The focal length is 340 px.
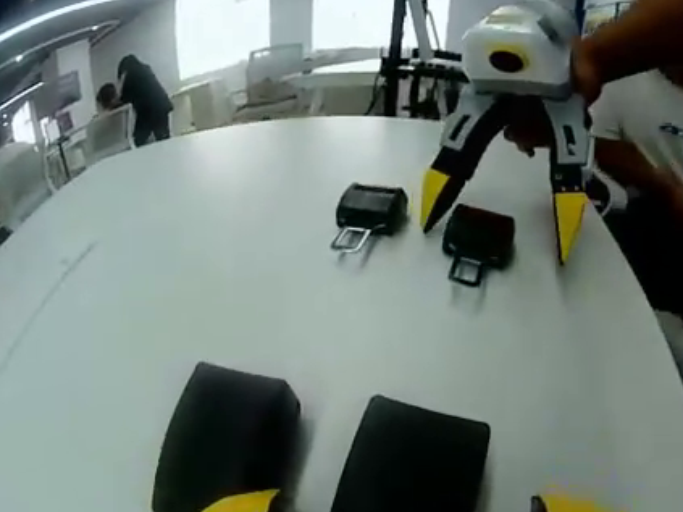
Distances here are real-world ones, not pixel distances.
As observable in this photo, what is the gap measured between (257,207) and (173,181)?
0.695ft

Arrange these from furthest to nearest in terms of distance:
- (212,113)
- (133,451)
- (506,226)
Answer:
(212,113), (506,226), (133,451)

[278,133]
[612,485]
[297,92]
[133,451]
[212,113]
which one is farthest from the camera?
[212,113]

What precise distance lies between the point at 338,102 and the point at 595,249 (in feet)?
7.026

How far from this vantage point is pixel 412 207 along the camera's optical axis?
30.5 centimetres

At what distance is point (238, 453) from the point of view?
0.108 meters

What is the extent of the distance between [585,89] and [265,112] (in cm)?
269.0

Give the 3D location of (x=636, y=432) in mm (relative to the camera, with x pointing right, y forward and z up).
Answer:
(153, 110, -84)

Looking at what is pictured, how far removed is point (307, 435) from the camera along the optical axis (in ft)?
0.453

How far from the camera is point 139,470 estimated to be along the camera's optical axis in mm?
125

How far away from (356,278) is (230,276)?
0.093m

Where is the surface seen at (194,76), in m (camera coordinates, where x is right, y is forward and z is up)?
(-2.090, 3.978, 2.563)

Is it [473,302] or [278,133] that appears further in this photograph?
[278,133]

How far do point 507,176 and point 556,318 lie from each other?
245mm

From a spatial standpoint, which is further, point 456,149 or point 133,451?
point 456,149

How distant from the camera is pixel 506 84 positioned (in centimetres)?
21.8

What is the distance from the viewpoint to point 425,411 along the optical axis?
4.35 inches

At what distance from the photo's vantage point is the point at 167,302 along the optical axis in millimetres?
226

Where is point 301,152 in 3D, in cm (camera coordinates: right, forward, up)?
(-6.0, 47.1, 14.8)

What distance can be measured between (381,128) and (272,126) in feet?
0.734

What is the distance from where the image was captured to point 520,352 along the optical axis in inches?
6.47

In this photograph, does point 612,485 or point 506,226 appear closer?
point 612,485

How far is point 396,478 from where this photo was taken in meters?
0.091
